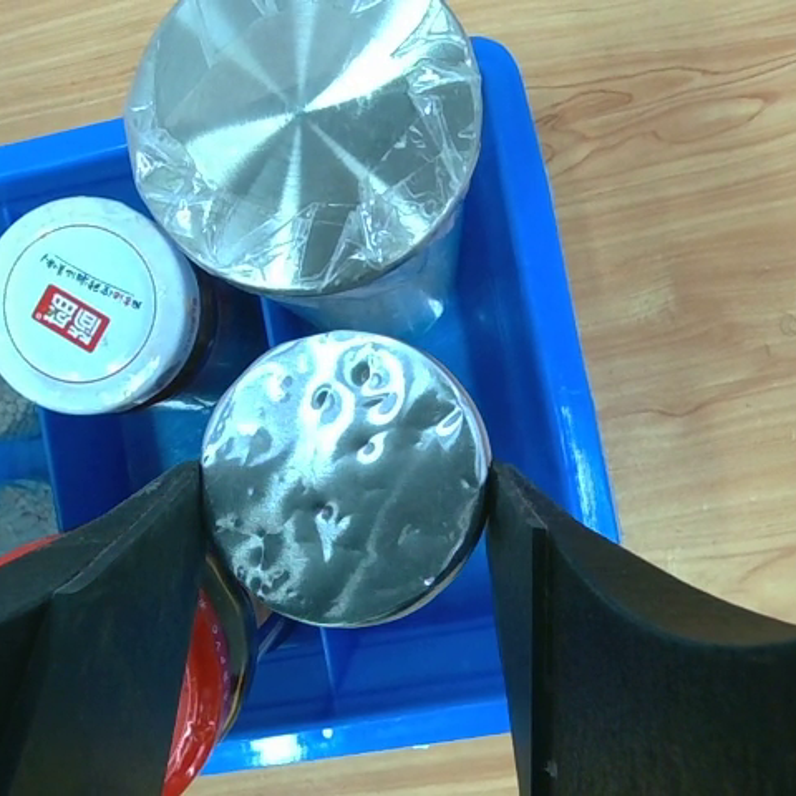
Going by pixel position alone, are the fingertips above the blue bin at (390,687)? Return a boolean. True.
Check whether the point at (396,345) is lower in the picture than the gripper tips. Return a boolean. False.
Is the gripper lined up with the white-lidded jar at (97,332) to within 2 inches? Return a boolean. false
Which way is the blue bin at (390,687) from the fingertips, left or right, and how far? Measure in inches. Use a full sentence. To line the gripper up with the blue bin, it needs to move 0.4 inches right.
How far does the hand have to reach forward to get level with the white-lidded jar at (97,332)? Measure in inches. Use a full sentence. The along-axis distance from the fingertips to the white-lidded jar at (97,332) works out to 2.3 inches.
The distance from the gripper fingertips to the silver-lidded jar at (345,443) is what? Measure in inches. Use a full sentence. The silver-lidded jar at (345,443) sits 0.7 inches from the gripper's fingertips.
